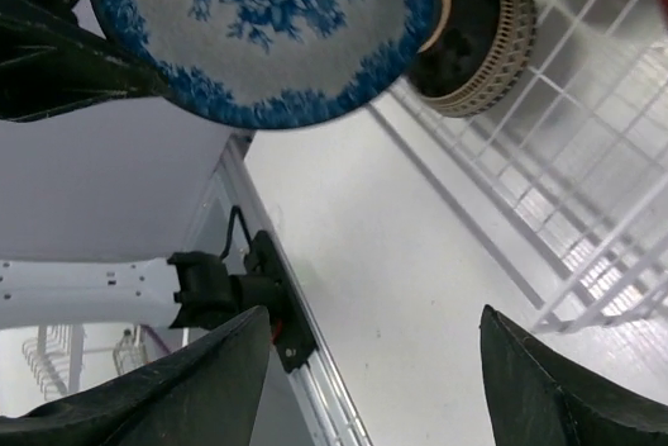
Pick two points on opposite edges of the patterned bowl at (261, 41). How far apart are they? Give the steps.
Actual size ≈ 11.9 cm
Opposite edges: (115, 42), (421, 42)
Size in pixels = 421 - 115 = 306 px
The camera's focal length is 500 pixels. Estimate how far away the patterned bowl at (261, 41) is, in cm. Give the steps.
Depth = focal length * actual size / size in pixels = 500 * 11.9 / 306 = 19.4 cm
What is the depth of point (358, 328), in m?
0.549
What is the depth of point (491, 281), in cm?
42.2
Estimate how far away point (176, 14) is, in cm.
19.2
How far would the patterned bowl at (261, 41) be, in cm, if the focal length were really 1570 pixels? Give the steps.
Depth = focal length * actual size / size in pixels = 1570 * 11.9 / 306 = 61.1 cm
